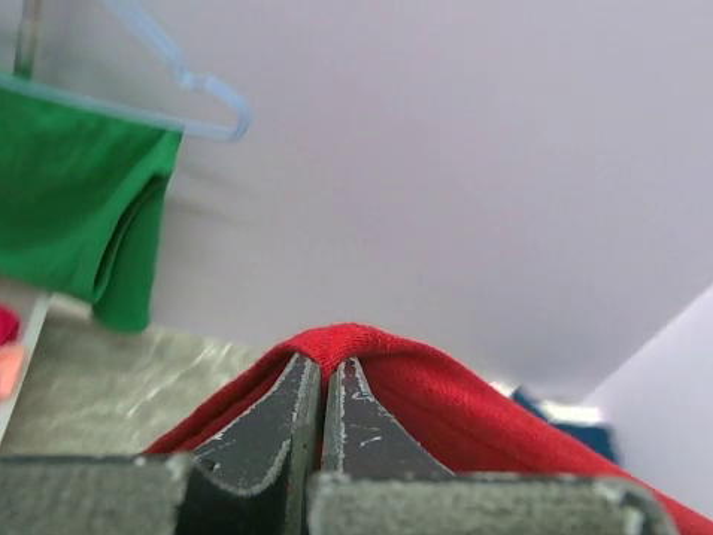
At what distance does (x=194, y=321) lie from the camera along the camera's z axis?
0.857 m

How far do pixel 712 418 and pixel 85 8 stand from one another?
0.999 m

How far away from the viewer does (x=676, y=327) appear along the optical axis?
98.7 centimetres

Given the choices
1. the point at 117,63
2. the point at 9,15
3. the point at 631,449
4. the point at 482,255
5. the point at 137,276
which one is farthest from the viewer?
the point at 631,449

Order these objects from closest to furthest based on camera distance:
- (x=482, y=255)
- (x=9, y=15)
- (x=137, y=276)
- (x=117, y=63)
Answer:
(x=9, y=15)
(x=117, y=63)
(x=137, y=276)
(x=482, y=255)

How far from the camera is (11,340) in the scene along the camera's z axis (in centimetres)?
62.2

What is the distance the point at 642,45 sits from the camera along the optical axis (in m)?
0.665

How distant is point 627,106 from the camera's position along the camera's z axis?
28.16 inches

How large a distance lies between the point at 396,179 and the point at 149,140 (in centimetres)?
30.5

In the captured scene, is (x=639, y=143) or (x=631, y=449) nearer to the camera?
(x=639, y=143)

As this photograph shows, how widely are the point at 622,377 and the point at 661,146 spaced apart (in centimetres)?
47.3

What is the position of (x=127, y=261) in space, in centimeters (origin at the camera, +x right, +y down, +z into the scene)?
(-25.9, -0.6, 65.8)

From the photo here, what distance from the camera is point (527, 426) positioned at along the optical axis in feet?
0.511

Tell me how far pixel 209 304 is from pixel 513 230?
445mm

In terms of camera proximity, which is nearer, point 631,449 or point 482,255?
point 482,255

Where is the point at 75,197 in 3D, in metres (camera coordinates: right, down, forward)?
(-0.289, -0.072, 0.598)

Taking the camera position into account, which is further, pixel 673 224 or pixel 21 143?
pixel 673 224

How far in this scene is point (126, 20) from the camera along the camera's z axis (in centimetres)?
57.9

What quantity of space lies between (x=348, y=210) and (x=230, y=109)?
19.9 cm

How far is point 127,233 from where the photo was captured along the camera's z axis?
0.637 metres

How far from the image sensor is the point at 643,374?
3.335 feet

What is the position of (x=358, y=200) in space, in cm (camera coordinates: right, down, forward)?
(0.3, -8.6, 75.7)

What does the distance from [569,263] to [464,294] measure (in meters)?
0.162
